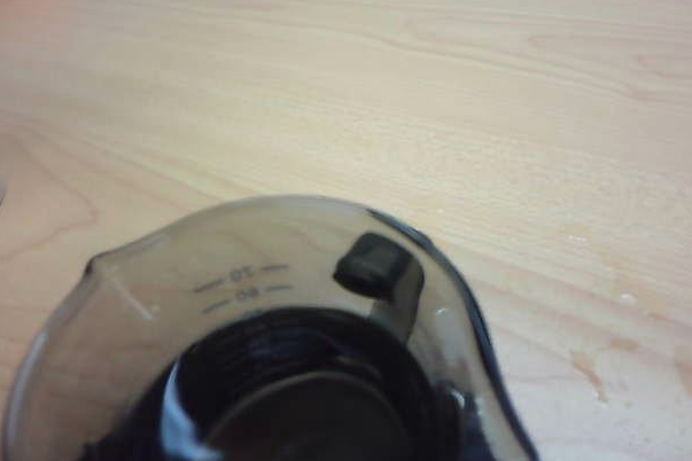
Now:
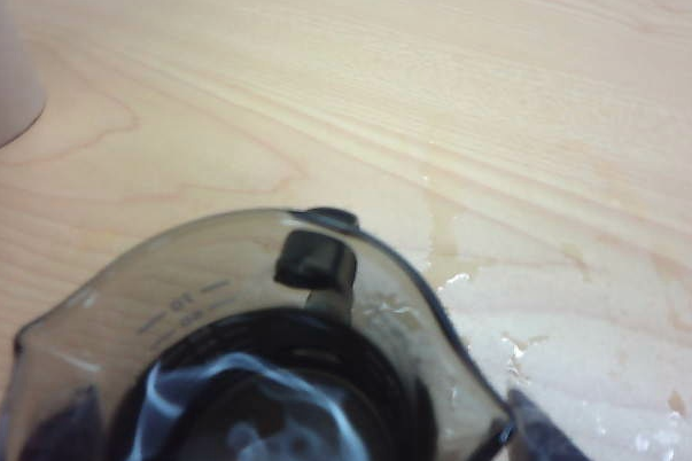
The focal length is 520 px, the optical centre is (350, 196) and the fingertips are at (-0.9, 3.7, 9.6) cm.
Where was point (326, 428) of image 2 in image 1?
out of view
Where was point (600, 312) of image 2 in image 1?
[622, 442]
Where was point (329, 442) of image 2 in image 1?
out of view
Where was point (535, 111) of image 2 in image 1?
[528, 191]
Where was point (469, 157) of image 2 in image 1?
[458, 246]
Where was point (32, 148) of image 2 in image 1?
out of view
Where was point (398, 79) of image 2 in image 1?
[379, 160]
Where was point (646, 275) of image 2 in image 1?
[672, 391]
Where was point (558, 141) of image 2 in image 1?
[556, 225]
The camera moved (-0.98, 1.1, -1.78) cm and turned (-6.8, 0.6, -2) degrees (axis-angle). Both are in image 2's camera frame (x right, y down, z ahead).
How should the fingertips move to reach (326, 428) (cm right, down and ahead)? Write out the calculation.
In image 1: out of view, so can't triangulate
Depth by eye ≈ 10.6 cm
Right of the camera = (x - centre x) · depth / focal length = (326 - 350) · 10.6 / 520 = -0.5 cm
Down from the camera = (y - centre y) · depth / focal length = (428 - 196) · 10.6 / 520 = 4.7 cm
Offset = (right, down, depth) - fingertips = (-0.5, 4.7, 10.6) - (-0.9, 3.7, 9.6) = (0.4, 1.0, 1.0) cm
Between the fingers? maybe
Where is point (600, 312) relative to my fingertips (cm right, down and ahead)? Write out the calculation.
In image 1: (622, 442)
Lens distortion: small
Without the rotation = (622, 442) rotated by (6.8, -0.6, 2) degrees = (595, 378)
Shift in y = 378 - 312 = 66 px
Pixels from centre = 378 - 196 = 182 px
Depth = (focal length · move down - pixels from centre · move ahead) / shift = (520 · 1.1 - 182 · (-1.78)) / 66 = (572 - (-323.96)) / 66 = 895.96 / 66 = 13.6 cm
Right of the camera = (x - centre x) · depth / focal length = (600 - 350) · 13.6 / 520 = 6.5 cm
Down from the camera = (y - centre y) · depth / focal length = (312 - 196) · 13.6 / 520 = 3.0 cm
Offset = (right, down, depth) - fingertips = (6.5, 3.0, 13.6) - (-0.9, 3.7, 9.6) = (7.4, -0.7, 4.0) cm
Between the fingers? no
